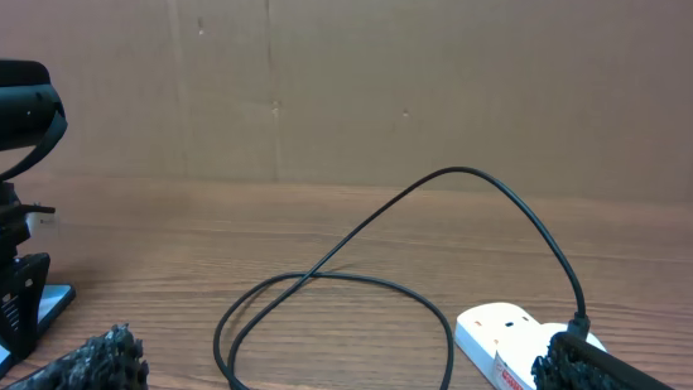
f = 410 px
[request] What's the distance to the strip at column 505, row 348 from the camera position? (Unit: centimetres)
[reply] Maybe 28.2 cm.
[request] What's the distance to the spot at pixel column 0, row 255 from the camera position? (Unit: centimetres)
[reply] Maybe 29.5 cm.
[request] What's the distance to the spot at pixel column 441, row 178 from the camera position? (Unit: centimetres)
[reply] Maybe 62.7 cm.
[request] What's the distance to the spot at pixel column 11, row 256 from the camera position? (Unit: centimetres)
[reply] Maybe 30.6 cm.
[request] What's the distance to the spot at pixel column 327, row 239 from the camera position? (Unit: centimetres)
[reply] Maybe 49.3 cm.
